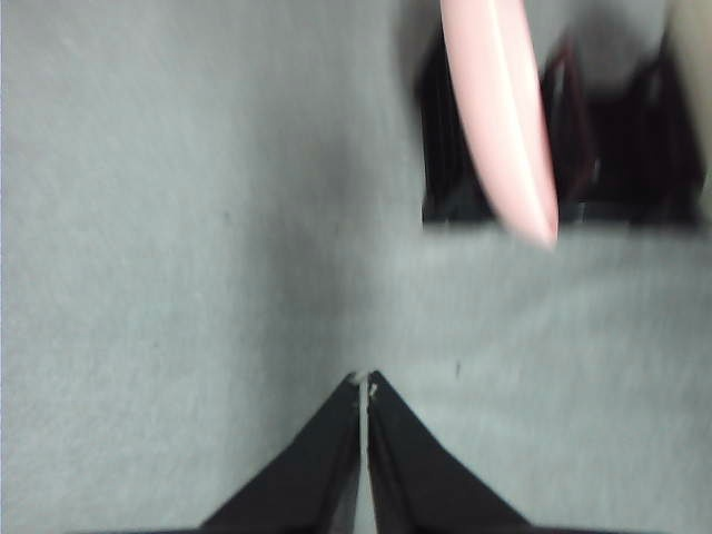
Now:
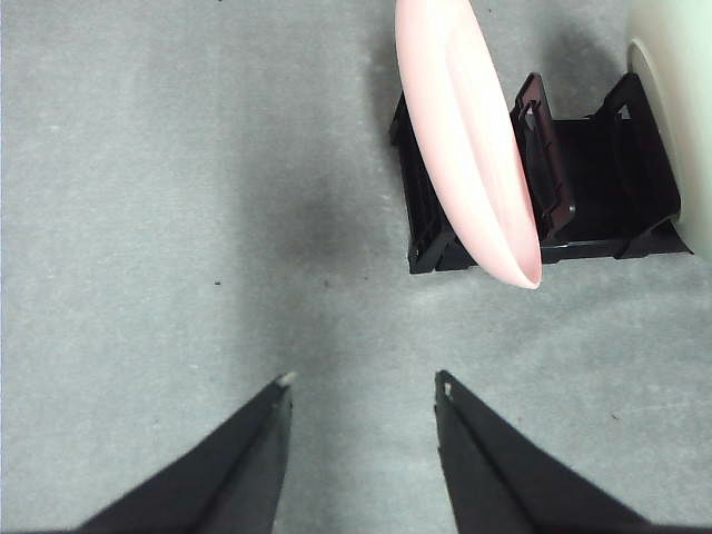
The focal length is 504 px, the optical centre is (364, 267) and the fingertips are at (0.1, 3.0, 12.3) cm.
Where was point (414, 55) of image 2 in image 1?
out of view
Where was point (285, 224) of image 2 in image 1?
[299, 163]
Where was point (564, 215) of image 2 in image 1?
[587, 170]
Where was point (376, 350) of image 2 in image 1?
[382, 296]
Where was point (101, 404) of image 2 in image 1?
[101, 324]
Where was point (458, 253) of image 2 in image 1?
[475, 204]
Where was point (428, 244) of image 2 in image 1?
[445, 193]
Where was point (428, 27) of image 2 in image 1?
out of view
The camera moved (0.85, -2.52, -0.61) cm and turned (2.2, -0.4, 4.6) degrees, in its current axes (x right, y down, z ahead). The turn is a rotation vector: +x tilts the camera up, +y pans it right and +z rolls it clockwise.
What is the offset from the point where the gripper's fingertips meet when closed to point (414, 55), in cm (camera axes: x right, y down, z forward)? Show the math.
Same point in image 1: out of view, so can't triangulate
Depth by eye ≈ 22.8 cm
Right of the camera = (x − centre x) × depth / focal length = (414 − 364) × 22.8 / 504 = 2.3 cm
Down from the camera = (y − centre y) × depth / focal length = (55 − 267) × 22.8 / 504 = -9.6 cm
From the fingertips = (right, down, depth) − fingertips = (2.3, -9.6, 22.8) − (0.1, 3.0, 12.3) = (2.2, -12.6, 10.5) cm
Between the fingers? no
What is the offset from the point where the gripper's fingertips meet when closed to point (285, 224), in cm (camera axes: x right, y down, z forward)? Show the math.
Same point in image 1: (299, 163)
Lens distortion: small
Corrected for the turn = (299, 163) rotated by (-2.2, 0.4, -4.6) degrees = (296, 188)
Parallax in y = 188 − 224 = -36 px
Pixels from centre = 188 − 267 = -79 px
Depth = (focal length × move down − pixels from centre × move ahead) / parallax = (504 × (-2.52) − (-79) × (-0.61)) / (-36) = (-1270.08 − 48.19) / (-36) = -1318.27 / (-36) = 36.6 cm
Right of the camera = (x − centre x) × depth / focal length = (285 − 364) × 36.6 / 504 = -5.7 cm
Down from the camera = (y − centre y) × depth / focal length = (224 − 267) × 36.6 / 504 = -3.1 cm
From the fingertips = (right, down, depth) − fingertips = (-5.7, -3.1, 36.6) − (0.1, 3.0, 12.3) = (-5.8, -6.1, 24.3) cm
Between the fingers? no
